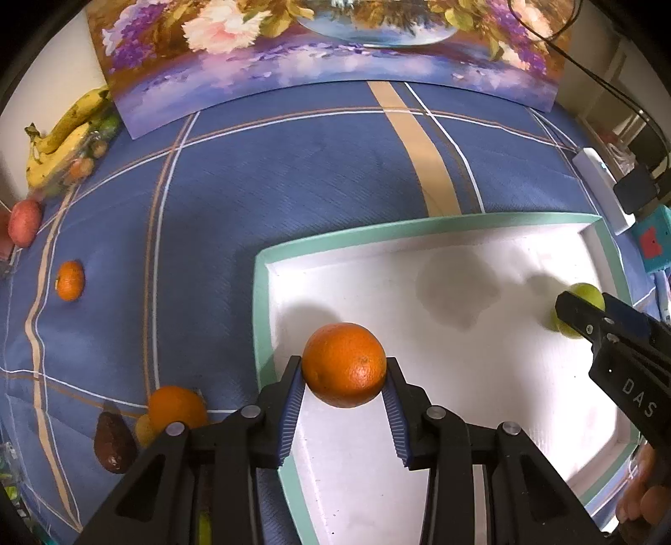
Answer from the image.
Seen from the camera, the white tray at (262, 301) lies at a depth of 4.6 inches.
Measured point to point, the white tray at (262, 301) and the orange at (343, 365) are 2.0 inches apart.
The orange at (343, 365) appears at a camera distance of 3.6 inches.
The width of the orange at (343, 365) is 1.3 inches.
